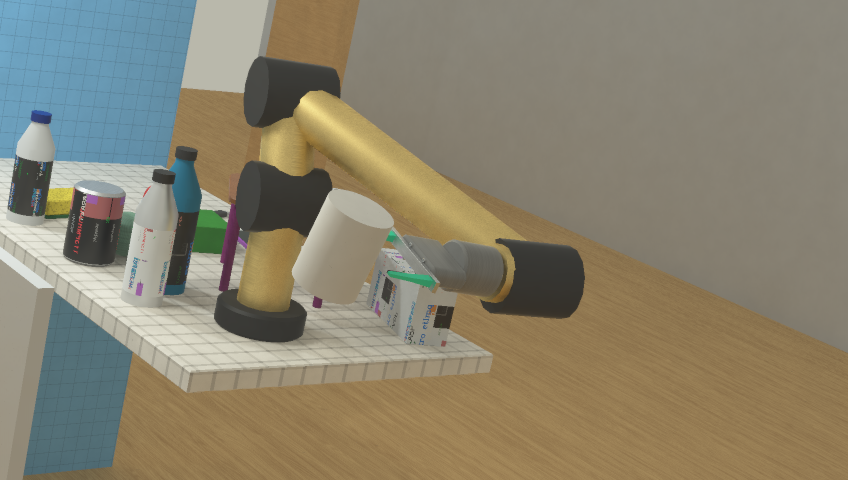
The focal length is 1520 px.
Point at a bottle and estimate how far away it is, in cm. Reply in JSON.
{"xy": [32, 172], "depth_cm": 228.7}
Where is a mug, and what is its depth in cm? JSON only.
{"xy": [342, 247], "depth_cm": 170.3}
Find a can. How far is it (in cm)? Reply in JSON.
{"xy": [94, 223], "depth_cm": 215.8}
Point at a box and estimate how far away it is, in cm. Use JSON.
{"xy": [409, 303], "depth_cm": 215.5}
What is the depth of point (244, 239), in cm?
247.0
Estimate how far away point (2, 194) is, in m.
2.445
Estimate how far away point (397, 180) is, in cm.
195.2
